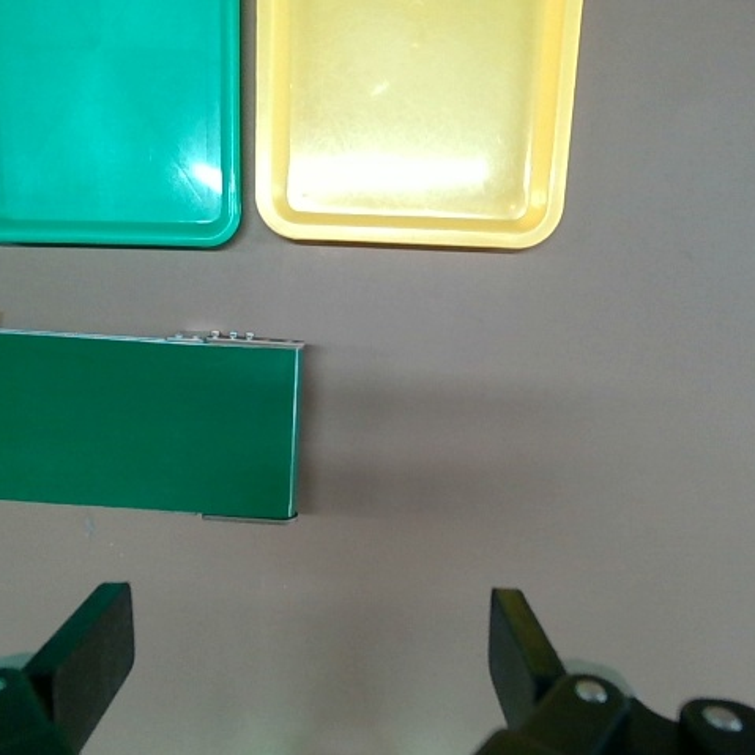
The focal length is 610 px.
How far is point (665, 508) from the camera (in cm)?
59.4
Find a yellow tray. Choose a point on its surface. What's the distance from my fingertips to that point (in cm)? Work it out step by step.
Where the fingertips would meet: at (316, 602), depth ~ 16.4 cm
Yellow tray: at (413, 117), depth ~ 53.6 cm
Ahead = object depth - fingertip depth = 53.6 - 16.4 = 37.2 cm
Right of the fingertips ~ 6.1 cm
Down from the fingertips ~ -29.2 cm
Distance = sqrt(ahead**2 + right**2 + down**2) = sqrt(37.2**2 + 6.1**2 + (-29.2)**2) = 47.7 cm
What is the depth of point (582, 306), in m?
0.56
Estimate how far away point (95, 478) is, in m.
0.53
